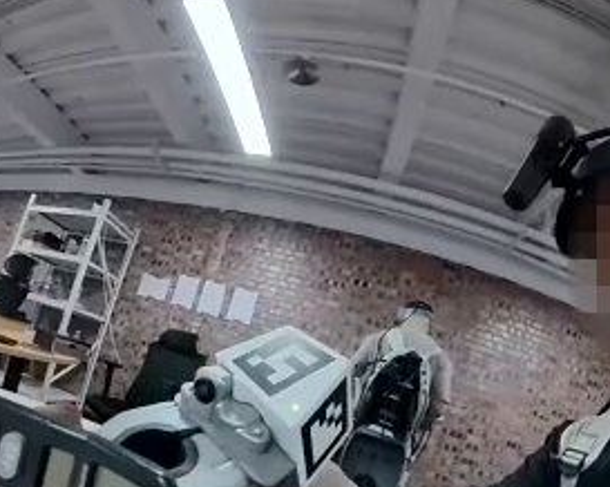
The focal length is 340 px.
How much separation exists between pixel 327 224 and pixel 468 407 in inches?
78.70

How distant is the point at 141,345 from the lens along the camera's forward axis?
274.1 centimetres

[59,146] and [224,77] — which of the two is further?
[59,146]

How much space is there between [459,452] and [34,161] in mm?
5290

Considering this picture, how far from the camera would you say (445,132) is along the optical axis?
275.0 centimetres

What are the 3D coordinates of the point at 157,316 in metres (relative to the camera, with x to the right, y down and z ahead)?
(-1.340, 0.625, 2.867)

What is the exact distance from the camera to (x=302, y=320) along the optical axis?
2900mm

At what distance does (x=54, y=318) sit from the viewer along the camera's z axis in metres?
2.615

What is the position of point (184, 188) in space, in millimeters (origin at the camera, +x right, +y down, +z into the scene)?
(-1199, -609, 3446)

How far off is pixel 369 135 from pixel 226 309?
75.09 inches

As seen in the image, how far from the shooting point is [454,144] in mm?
2819

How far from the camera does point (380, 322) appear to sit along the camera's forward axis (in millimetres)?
2914

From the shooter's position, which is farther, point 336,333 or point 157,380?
point 336,333

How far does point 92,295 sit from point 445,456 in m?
3.558

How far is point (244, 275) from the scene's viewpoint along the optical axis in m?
3.070

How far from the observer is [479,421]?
2.584 meters

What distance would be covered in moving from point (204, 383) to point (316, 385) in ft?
0.231

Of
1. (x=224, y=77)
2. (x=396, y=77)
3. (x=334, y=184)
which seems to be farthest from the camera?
(x=334, y=184)

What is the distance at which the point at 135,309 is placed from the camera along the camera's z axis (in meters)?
2.892

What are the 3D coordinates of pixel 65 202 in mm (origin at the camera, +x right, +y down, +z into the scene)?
(-2771, -679, 3522)

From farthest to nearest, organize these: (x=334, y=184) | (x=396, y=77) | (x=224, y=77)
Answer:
(x=334, y=184) > (x=396, y=77) > (x=224, y=77)

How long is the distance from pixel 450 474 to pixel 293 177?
9.422ft
